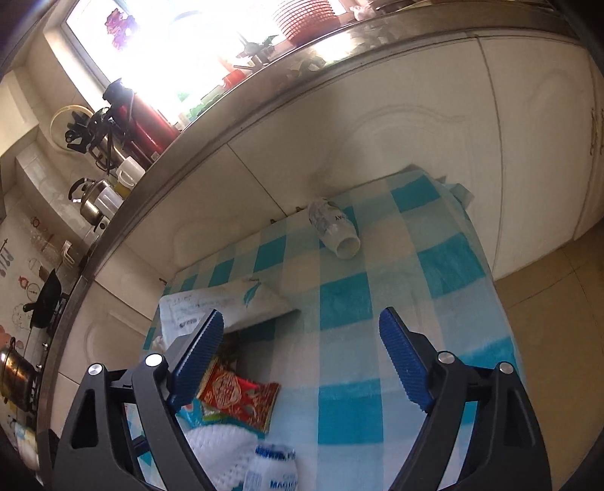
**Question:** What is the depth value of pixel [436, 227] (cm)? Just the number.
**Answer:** 21.3

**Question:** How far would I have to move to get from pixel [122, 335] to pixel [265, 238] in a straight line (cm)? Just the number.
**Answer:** 80.4

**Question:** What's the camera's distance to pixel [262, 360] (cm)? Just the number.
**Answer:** 22.7

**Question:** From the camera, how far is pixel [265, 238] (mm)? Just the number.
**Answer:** 378

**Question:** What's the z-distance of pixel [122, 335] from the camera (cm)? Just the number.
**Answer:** 67.0

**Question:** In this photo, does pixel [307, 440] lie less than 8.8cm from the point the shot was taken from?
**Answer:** No

